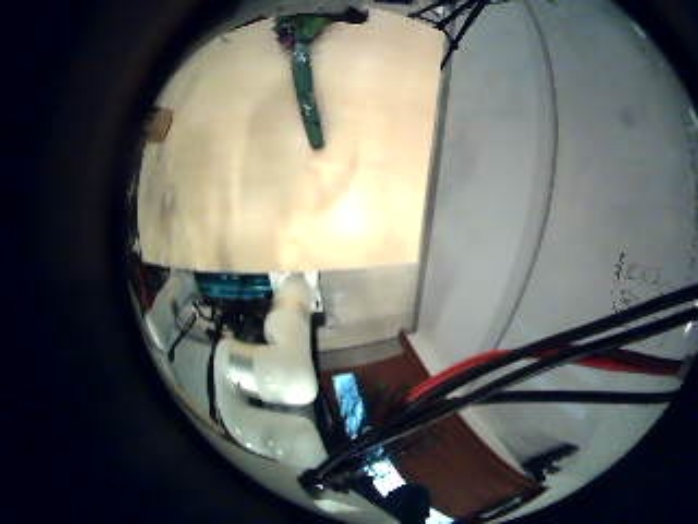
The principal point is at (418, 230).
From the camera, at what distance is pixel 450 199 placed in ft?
3.336

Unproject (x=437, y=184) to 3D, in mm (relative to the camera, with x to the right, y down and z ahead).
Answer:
(134, -326, 1121)

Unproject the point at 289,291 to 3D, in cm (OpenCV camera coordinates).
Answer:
(-29.2, 13.7, 29.5)

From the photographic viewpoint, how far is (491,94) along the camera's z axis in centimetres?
64.6

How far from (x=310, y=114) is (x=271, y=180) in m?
0.156

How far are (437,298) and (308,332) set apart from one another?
41.92 inches

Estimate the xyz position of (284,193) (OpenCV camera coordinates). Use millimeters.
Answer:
(-283, -80, 280)

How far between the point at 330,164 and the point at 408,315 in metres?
1.551

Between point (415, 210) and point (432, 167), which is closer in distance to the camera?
point (415, 210)

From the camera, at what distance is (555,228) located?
50.8cm

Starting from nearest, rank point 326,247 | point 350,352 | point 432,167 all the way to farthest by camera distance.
point 326,247, point 432,167, point 350,352

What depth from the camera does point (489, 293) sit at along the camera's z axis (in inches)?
30.97

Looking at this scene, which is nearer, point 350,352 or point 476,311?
point 476,311

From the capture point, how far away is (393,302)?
137.4cm

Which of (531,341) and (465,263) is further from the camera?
(465,263)

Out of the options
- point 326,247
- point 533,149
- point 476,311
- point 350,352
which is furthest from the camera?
point 350,352

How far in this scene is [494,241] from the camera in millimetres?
761

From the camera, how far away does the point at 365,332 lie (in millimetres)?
1342

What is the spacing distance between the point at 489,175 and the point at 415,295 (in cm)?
118.6

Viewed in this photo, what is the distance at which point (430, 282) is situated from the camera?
126.5 cm

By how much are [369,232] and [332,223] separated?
0.092 metres

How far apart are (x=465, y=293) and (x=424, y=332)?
2.537 ft

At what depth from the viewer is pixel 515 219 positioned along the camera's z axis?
0.655m
